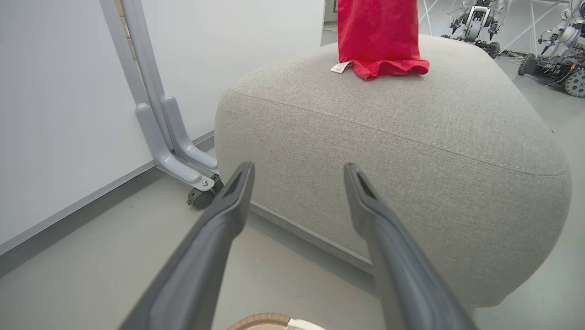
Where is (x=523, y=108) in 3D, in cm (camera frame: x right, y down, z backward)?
(32.7, -8.0, -30.0)

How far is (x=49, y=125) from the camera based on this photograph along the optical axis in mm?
398

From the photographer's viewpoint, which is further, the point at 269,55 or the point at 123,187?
the point at 269,55

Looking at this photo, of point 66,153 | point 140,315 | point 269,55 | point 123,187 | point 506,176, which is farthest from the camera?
point 269,55

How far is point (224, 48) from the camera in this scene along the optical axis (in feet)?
2.251

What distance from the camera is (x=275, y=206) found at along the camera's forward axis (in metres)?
0.421

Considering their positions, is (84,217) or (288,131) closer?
(288,131)

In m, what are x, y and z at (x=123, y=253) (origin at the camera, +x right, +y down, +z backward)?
(-0.363, 0.189, -0.473)

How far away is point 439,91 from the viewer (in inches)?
12.76

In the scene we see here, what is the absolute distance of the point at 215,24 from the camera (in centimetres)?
62.7

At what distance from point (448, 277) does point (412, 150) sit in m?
0.183

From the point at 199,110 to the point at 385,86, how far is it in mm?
559

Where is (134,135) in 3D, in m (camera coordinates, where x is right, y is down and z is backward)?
(-0.394, -0.075, -0.549)

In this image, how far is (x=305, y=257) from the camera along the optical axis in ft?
1.599

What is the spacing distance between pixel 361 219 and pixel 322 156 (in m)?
0.232

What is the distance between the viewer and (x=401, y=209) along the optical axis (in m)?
0.286

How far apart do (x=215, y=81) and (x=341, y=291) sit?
0.667 meters

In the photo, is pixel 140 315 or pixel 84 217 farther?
pixel 84 217

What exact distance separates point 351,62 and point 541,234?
0.341m

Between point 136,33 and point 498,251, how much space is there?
2.426 feet

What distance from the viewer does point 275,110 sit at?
0.347m

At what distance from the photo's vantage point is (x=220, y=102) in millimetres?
414

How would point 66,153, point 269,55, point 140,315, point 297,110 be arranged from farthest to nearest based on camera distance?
point 269,55 > point 66,153 > point 297,110 > point 140,315
